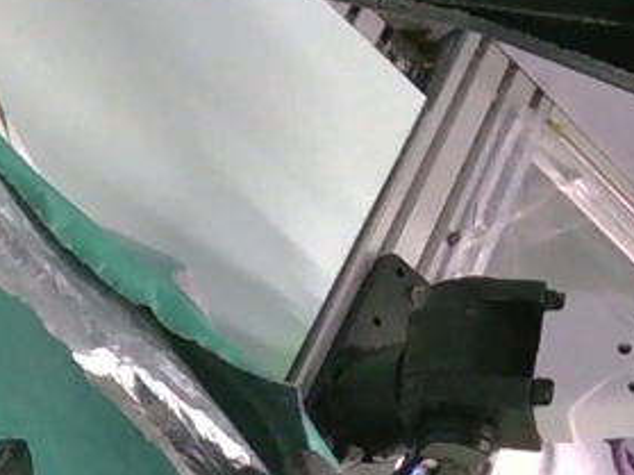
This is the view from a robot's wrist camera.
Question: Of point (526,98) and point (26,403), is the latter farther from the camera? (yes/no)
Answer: No.

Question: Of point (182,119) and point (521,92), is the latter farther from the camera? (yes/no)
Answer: Yes.

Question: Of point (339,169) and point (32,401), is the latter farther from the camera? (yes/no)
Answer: No.

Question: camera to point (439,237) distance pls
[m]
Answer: 0.686

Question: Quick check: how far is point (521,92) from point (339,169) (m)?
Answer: 0.194

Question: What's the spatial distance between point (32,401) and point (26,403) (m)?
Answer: 0.002

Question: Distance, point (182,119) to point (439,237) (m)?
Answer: 0.201

